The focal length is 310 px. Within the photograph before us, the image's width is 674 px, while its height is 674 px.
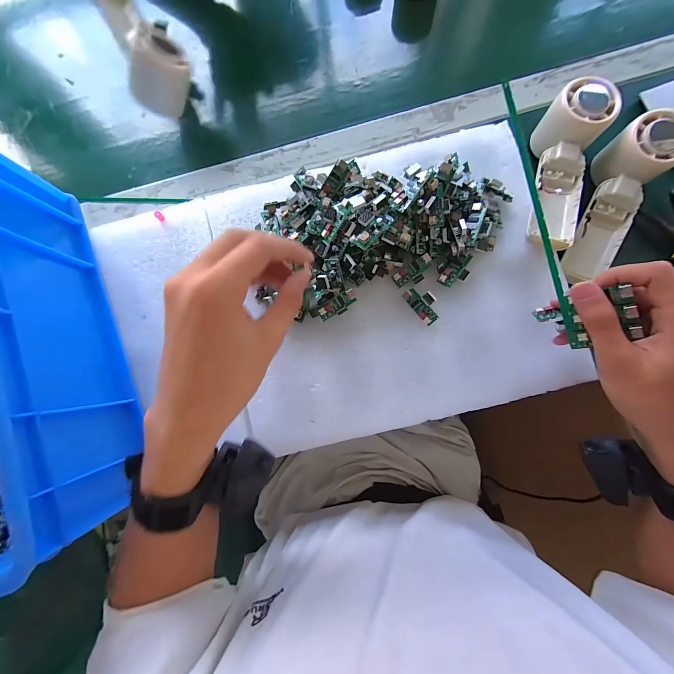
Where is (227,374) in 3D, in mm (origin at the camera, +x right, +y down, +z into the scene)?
(-68, 23, 189)

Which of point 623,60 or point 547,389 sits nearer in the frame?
point 547,389

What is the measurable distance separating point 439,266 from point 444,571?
253 mm

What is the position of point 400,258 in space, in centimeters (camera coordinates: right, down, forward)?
(6.2, -7.7, 29.8)

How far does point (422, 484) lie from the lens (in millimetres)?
392

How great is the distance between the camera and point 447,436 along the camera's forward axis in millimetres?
441

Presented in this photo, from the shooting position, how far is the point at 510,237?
30.1 cm

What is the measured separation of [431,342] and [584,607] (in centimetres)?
22.1

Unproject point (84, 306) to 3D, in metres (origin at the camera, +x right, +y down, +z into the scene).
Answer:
(-0.248, -0.030, 0.300)

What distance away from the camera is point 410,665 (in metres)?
0.160

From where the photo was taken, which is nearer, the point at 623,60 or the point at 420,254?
the point at 420,254

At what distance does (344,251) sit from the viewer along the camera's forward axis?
0.276 metres

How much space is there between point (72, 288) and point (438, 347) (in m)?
0.357

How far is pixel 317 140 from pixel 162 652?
470mm

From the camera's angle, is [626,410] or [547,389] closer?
[626,410]

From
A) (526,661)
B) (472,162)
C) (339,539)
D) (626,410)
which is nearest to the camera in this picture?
(526,661)

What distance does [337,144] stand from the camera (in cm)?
35.9

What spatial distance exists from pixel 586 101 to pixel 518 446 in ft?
1.363

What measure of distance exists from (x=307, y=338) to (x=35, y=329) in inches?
8.85

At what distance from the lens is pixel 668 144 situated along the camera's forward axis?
0.278m

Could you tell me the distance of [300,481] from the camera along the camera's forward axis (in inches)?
16.00

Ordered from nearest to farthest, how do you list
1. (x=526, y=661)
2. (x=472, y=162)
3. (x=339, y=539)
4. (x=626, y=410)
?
(x=526, y=661) < (x=626, y=410) < (x=339, y=539) < (x=472, y=162)

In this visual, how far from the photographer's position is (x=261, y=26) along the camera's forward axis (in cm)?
78.2
